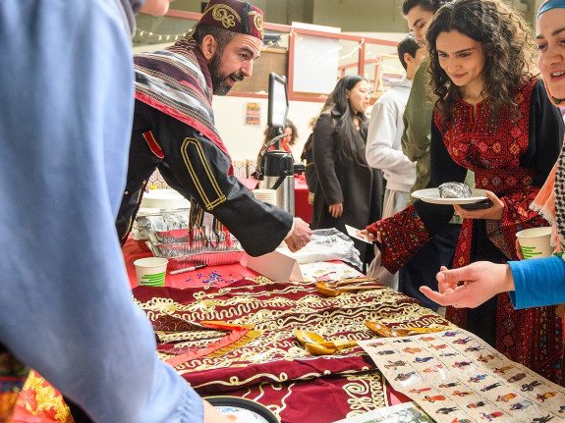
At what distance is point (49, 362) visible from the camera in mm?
500

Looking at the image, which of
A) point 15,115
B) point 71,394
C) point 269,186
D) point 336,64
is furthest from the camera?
point 336,64

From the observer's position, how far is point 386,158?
2.99 m

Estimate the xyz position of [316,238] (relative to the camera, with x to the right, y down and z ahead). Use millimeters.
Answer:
(155, 115, 2195)

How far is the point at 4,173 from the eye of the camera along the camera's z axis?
0.45 m

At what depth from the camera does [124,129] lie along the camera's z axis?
0.52 meters

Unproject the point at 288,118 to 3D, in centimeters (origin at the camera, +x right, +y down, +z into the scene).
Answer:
(8, -104, 563)

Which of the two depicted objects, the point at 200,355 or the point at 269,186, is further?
the point at 269,186

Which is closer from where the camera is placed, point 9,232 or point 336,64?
point 9,232

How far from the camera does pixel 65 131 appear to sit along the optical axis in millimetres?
444

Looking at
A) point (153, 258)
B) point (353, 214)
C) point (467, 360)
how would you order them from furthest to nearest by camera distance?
point (353, 214), point (153, 258), point (467, 360)

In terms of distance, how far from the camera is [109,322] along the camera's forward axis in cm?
50

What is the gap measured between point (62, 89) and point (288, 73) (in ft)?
17.7

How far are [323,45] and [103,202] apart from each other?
18.2 feet

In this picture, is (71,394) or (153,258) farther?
(153,258)

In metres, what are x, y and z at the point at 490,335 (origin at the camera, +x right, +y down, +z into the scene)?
(0.71, 0.42, 1.69)

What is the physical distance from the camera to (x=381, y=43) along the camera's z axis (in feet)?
19.4

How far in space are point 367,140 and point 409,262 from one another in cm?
131

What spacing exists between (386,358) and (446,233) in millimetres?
866

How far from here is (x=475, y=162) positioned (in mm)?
1745

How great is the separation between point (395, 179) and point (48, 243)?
108 inches

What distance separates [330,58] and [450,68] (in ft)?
13.7

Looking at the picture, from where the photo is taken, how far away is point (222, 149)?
1504 millimetres
